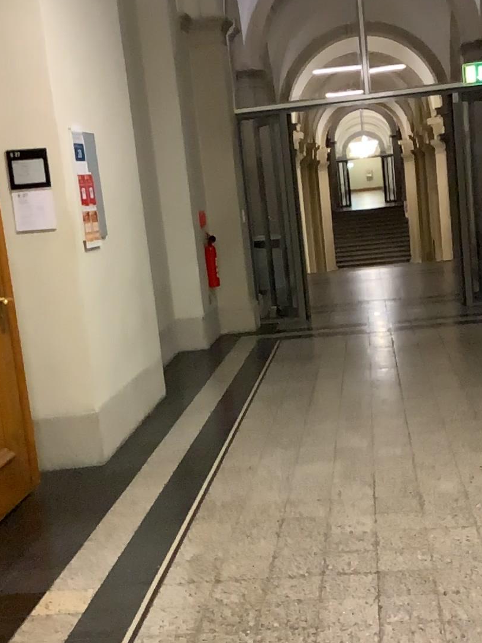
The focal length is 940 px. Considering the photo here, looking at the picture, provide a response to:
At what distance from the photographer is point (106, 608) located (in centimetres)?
334

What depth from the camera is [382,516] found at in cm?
395

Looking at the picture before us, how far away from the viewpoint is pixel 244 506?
4.24 metres

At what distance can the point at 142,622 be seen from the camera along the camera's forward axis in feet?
10.5

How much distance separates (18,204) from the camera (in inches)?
193

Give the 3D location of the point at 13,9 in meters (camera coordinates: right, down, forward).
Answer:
(-1.20, -1.65, 5.03)

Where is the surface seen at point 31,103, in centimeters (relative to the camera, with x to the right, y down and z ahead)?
(-109, -114, 497)

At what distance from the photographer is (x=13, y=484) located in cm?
453

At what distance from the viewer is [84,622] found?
325cm

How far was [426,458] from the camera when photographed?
4.65 m

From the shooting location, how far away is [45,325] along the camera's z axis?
5017 millimetres
